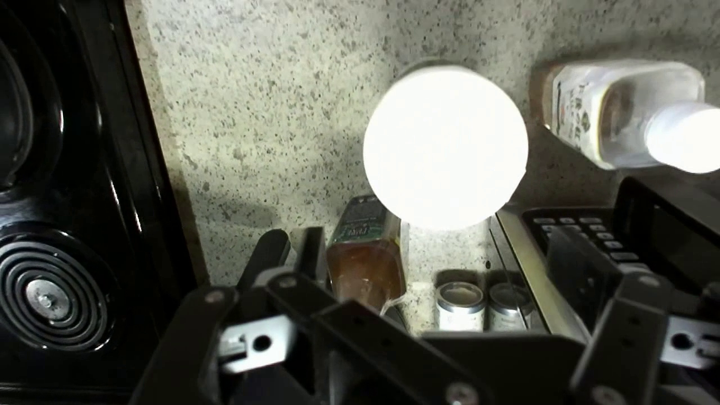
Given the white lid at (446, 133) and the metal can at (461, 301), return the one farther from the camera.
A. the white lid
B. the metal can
B.

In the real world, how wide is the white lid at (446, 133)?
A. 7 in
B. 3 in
B.

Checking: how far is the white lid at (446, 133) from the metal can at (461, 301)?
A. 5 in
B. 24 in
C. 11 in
C.

